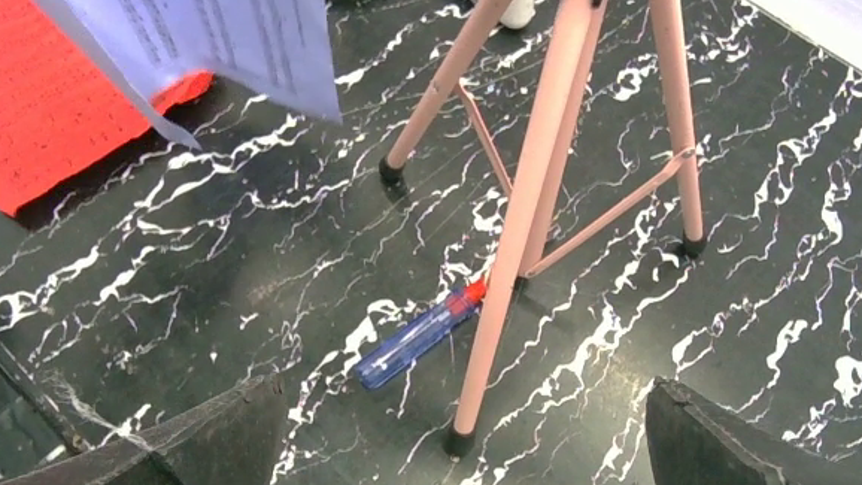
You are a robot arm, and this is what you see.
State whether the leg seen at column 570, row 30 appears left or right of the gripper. Right
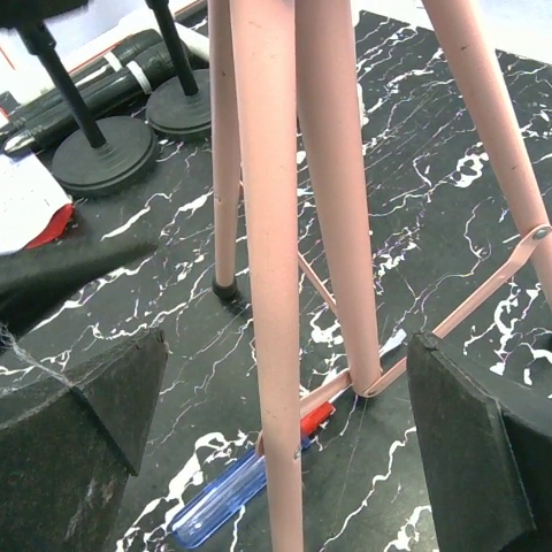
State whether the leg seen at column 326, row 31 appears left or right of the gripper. Right
